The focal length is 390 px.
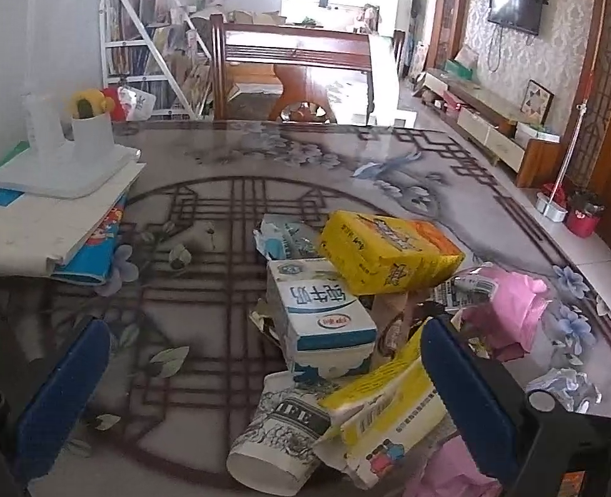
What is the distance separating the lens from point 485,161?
8.948 feet

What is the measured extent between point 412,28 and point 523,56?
2163 millimetres

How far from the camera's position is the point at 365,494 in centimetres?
22.5

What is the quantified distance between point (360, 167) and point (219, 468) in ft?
1.64

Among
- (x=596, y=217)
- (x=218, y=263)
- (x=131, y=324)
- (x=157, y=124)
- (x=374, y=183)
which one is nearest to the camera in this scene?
(x=131, y=324)

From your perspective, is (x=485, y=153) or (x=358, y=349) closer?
(x=358, y=349)

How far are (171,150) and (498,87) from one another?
3.37 m

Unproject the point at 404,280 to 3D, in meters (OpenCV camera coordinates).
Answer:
(0.076, 0.025, 0.286)

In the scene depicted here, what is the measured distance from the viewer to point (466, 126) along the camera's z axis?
117.40 inches

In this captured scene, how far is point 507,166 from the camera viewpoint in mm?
2635

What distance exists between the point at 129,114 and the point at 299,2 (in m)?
4.35

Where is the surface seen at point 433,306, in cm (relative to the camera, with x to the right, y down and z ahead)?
(10.3, 4.8, 29.8)

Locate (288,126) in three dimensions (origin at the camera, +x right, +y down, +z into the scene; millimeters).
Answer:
(-31, -241, 738)

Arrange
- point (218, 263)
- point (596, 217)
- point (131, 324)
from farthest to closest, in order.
point (596, 217), point (218, 263), point (131, 324)

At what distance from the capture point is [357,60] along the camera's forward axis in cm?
74.5

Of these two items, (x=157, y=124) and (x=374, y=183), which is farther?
(x=157, y=124)

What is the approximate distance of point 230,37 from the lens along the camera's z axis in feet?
2.23

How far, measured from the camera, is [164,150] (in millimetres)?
598

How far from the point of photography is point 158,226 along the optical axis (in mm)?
435

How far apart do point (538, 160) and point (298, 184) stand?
8.039ft

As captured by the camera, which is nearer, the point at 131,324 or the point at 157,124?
the point at 131,324

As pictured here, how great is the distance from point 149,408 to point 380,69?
75.0 cm

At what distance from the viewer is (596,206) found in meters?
1.86
